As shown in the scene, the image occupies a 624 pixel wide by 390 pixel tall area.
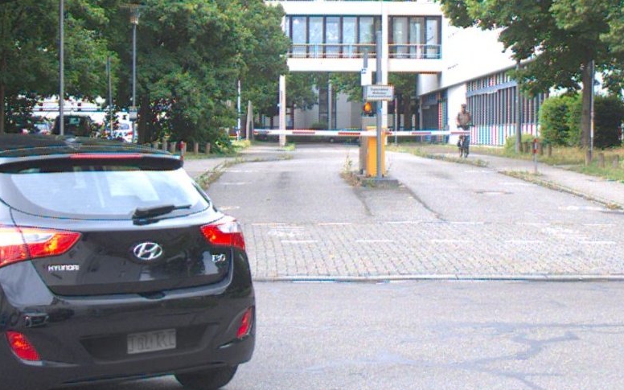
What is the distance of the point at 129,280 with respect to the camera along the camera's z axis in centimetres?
648

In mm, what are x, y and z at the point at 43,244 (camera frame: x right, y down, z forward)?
(-1317, 232, 6377)

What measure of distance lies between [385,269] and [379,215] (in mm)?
6198

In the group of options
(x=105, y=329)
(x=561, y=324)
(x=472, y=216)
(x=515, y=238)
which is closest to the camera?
(x=105, y=329)

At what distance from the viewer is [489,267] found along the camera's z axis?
1498 cm

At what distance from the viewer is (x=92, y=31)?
152 feet

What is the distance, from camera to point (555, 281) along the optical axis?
13973 mm

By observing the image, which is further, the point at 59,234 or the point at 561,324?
the point at 561,324

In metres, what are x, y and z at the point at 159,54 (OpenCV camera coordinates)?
(-5.58, -4.92, 47.47)

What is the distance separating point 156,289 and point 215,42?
44223 mm

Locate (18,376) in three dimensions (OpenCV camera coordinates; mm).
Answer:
(-1369, 808, 6122)

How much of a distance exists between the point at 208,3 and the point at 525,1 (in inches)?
581

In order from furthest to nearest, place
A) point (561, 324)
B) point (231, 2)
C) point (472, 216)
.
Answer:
point (231, 2) > point (472, 216) > point (561, 324)

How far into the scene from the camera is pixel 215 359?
6.65 m

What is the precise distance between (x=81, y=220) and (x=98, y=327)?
56 cm

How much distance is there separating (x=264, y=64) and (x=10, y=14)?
17.9 meters

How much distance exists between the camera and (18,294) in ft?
20.3

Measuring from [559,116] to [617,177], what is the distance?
20.8 meters

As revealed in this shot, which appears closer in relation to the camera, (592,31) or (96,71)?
(592,31)

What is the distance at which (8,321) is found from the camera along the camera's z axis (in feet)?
20.3

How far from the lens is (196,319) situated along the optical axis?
6.63 metres

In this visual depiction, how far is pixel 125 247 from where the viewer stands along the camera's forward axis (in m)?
6.39

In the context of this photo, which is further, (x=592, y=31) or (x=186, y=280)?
(x=592, y=31)
